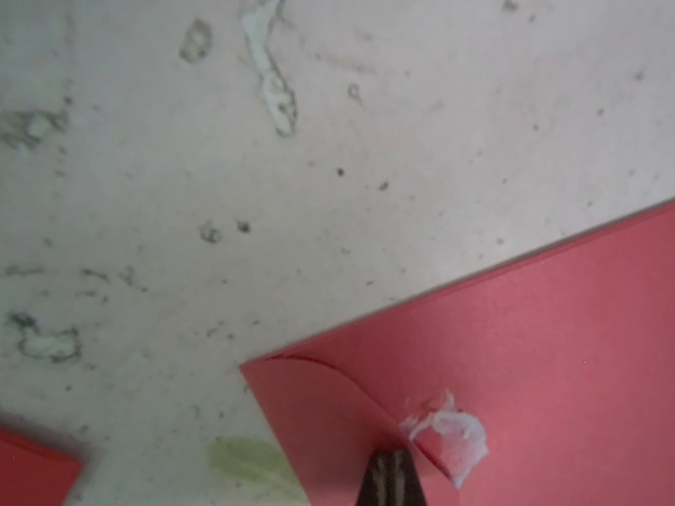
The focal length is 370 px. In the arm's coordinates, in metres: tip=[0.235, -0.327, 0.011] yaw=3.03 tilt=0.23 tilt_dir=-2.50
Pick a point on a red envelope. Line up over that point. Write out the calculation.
Red envelope: pixel (554, 350)
Spot straight below the gripper: (389, 466)
Offset right in the picture ≈ 0.041 m
Offset up in the picture ≈ 0.029 m
Picture right, in the arm's axes = (cos(yaw), sin(yaw)) = (cos(3.03), sin(3.03)) = (-0.994, 0.111)
Picture up, in the arm's axes = (-sin(yaw), cos(yaw)) = (-0.111, -0.994)
Move = offset right * picture right + offset up * picture up = 0.041 * (-0.994, 0.111) + 0.029 * (-0.111, -0.994) = (-0.044, -0.024) m
Goal = tip + move = (0.235, -0.327) + (-0.044, -0.024) = (0.191, -0.351) m
Length of the move = sqrt((-0.044)^2 + (-0.024)^2) = 0.050 m
Lined up to begin with (within 0.02 m)? 0.050 >= 0.02, so no
